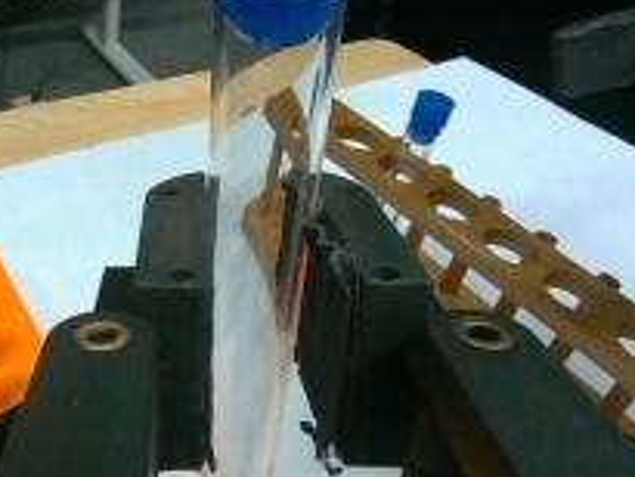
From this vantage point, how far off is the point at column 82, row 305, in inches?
approximately 12.7 inches
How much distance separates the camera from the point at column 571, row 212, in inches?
approximately 19.5 inches
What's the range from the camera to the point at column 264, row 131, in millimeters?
approximately 72 millimeters
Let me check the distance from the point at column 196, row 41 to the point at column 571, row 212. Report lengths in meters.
approximately 1.768 meters
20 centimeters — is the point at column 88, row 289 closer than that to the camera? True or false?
false
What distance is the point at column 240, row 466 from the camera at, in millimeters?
approximately 102 millimeters
